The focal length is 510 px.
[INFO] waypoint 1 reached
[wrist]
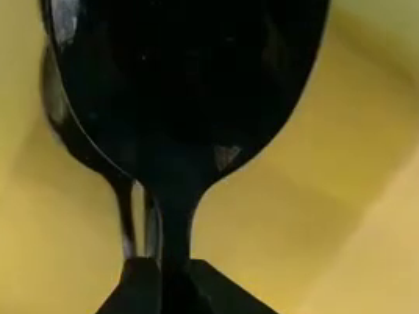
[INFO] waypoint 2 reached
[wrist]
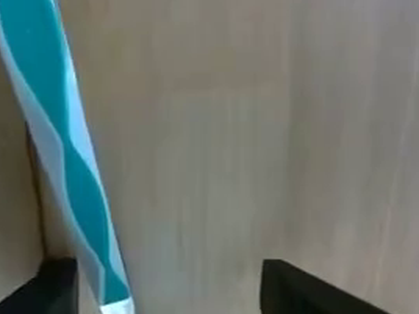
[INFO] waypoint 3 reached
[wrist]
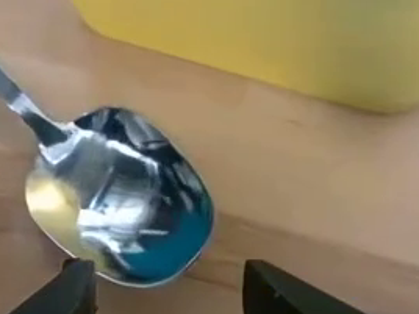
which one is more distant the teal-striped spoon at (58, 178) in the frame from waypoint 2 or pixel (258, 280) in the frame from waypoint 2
Pixel (258, 280) in the frame from waypoint 2 is the more distant one.
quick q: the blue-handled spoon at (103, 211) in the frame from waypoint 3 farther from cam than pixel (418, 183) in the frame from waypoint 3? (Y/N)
N
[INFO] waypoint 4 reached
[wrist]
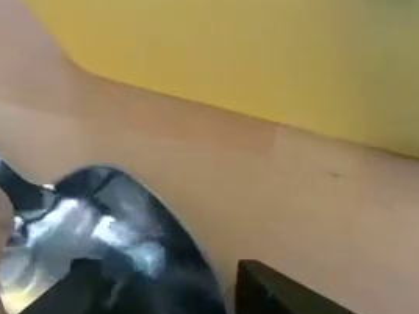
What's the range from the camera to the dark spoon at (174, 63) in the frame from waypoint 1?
Roughly 8.6 centimetres from the viewpoint.
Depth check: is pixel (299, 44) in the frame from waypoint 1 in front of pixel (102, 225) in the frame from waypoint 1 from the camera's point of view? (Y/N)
Y
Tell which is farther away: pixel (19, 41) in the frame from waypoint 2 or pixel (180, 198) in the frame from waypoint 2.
Looks like pixel (180, 198) in the frame from waypoint 2.
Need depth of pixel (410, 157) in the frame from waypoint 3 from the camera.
The camera is 15.3 centimetres from pixel (410, 157) in the frame from waypoint 3.
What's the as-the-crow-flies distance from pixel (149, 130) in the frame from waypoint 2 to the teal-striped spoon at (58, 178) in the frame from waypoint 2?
That's roughly 2.1 centimetres.
